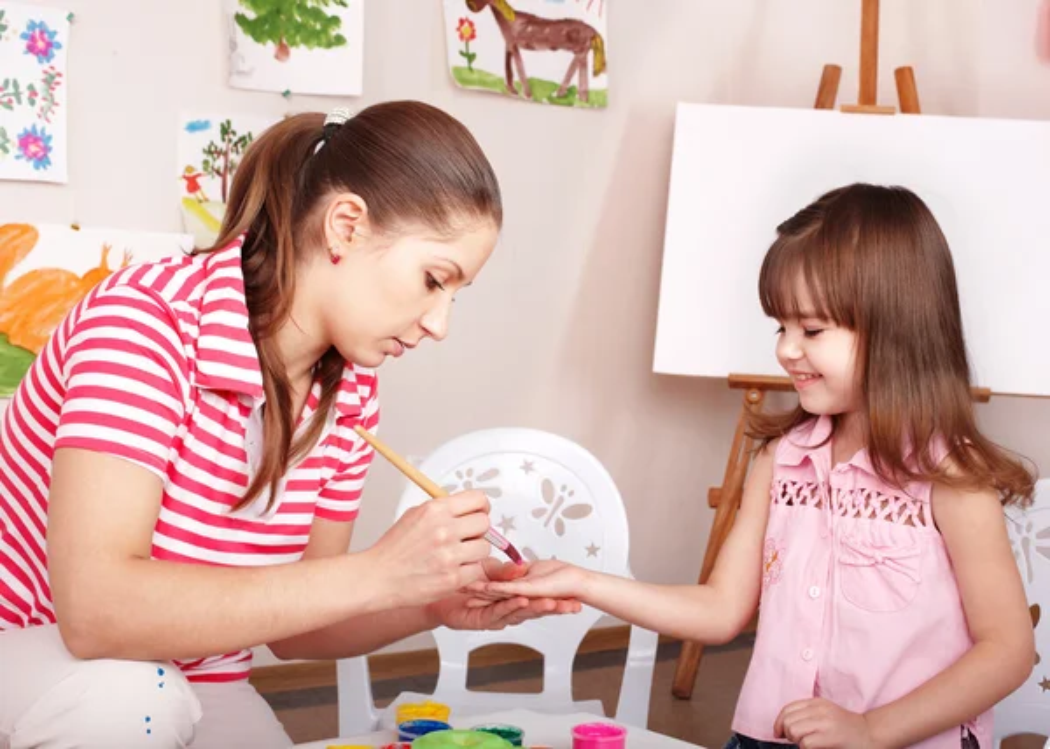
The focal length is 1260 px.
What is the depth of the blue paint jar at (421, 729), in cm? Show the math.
Endpoints: (399, 739), (449, 723)
Actual span ≈ 4.8 cm
Span in pixels = √((449 - 399)² + (739 - 723)²) = 52 px
Distance = focal length · actual span / span in pixels = 1260 · 4.8 / 52 = 116.3 cm
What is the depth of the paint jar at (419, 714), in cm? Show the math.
Endpoints: (394, 713), (450, 710)
Actual span ≈ 5.5 cm
Span in pixels = √((450 - 394)² + (713 - 710)²) = 56 px
Distance = focal length · actual span / span in pixels = 1260 · 5.5 / 56 = 123.8 cm
